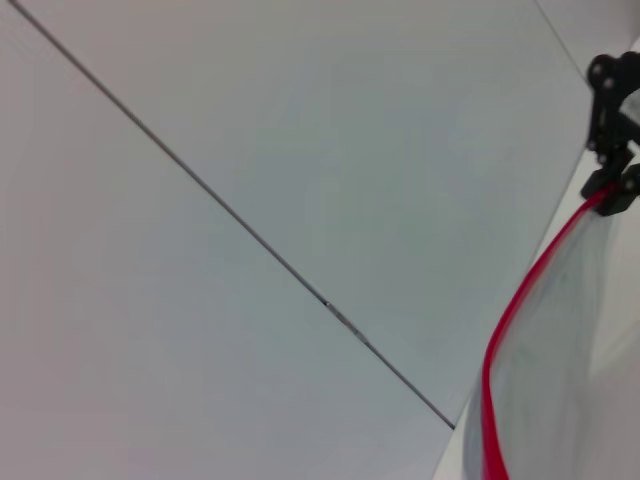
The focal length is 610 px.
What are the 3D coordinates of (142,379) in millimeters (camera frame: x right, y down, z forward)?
(-100, 81, 360)

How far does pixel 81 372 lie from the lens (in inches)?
13.51

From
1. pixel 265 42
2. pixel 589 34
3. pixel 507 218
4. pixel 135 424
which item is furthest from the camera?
pixel 589 34

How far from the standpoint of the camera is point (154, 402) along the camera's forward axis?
14.28 inches

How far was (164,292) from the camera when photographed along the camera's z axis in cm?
36.9

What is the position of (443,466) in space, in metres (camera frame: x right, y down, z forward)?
(0.101, 0.174, 0.477)

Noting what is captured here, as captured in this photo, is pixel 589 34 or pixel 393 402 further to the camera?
pixel 589 34

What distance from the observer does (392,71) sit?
47.0 centimetres

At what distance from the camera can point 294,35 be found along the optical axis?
42.1 cm

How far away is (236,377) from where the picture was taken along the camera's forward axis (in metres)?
0.390

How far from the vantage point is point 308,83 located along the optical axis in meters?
0.426

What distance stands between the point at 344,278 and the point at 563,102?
31.7 centimetres

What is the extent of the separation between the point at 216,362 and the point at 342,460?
0.122 m

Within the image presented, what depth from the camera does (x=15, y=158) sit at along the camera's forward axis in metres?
0.328

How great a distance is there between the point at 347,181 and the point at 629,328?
0.236 metres

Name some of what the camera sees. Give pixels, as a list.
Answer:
- red zipper (520, 295)

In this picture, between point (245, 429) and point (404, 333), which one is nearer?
point (245, 429)

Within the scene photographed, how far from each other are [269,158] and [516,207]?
0.257m
